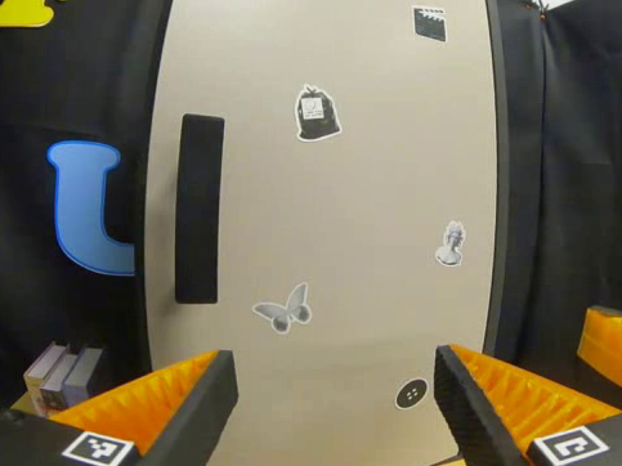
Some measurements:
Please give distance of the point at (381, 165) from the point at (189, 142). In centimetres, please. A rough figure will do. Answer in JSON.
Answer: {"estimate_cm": 19}
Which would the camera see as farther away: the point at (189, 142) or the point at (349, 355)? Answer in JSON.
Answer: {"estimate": "point at (349, 355)"}
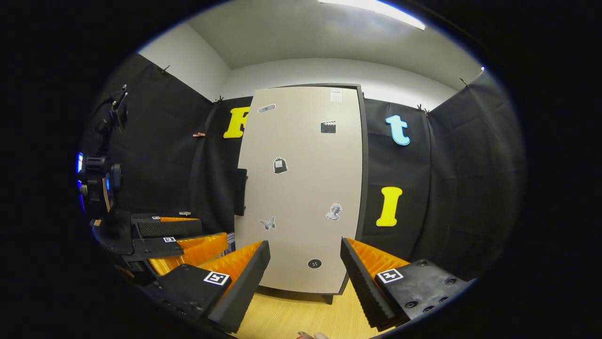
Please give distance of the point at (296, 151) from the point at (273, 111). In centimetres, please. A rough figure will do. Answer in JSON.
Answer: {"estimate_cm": 18}
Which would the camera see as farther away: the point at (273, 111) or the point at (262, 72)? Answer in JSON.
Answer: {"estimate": "point at (262, 72)"}
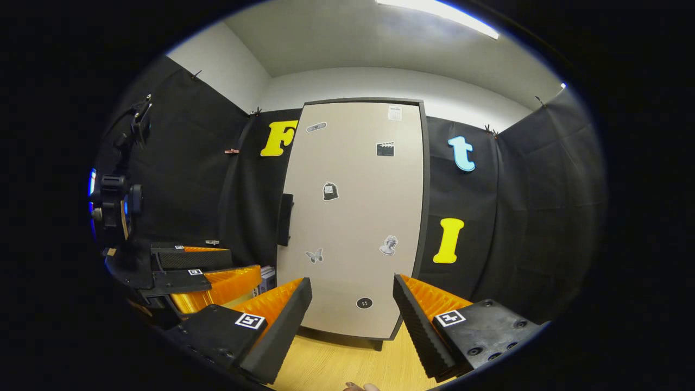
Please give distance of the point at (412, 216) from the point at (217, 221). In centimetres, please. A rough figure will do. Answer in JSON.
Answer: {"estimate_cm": 117}
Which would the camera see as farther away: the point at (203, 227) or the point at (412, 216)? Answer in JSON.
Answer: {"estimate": "point at (203, 227)"}
